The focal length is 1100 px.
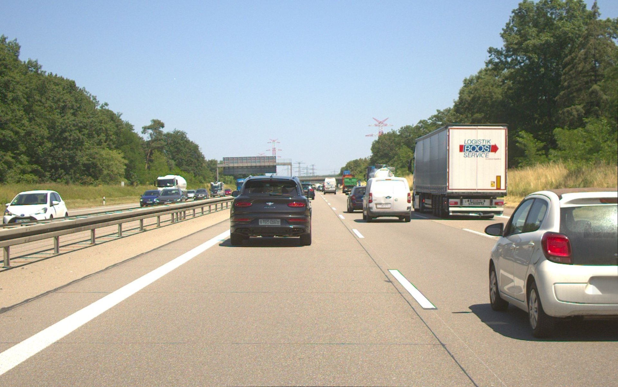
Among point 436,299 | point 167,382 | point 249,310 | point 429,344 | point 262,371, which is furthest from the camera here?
point 436,299

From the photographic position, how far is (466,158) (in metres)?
45.8

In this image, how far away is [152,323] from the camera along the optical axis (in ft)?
39.6

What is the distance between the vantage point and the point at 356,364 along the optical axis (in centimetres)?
935

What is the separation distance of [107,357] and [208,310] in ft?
12.1

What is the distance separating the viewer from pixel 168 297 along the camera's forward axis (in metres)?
14.8

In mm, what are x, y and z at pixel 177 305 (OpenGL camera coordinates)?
(-1622, -1447, -13827)

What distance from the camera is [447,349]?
10.3m

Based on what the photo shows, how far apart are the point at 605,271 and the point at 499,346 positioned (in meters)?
1.75

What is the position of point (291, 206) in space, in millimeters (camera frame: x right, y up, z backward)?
(-348, -382, -24586)

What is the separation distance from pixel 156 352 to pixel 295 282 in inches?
281

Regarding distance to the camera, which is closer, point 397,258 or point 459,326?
point 459,326

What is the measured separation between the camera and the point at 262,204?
24516 mm

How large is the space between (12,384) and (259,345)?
2.71 meters

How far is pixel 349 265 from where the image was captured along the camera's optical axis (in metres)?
20.7

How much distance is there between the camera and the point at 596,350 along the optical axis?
10035 mm

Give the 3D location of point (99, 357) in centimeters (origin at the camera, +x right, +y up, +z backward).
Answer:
(-182, -147, -972)

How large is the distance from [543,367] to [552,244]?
1787mm

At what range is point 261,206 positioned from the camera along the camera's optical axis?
24.4 m

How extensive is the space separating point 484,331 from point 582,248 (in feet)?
7.68

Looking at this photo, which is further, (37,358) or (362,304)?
(362,304)

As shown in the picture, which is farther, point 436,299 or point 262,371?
point 436,299

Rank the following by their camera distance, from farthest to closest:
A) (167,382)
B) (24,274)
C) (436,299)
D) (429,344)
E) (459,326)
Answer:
(24,274) → (436,299) → (459,326) → (429,344) → (167,382)
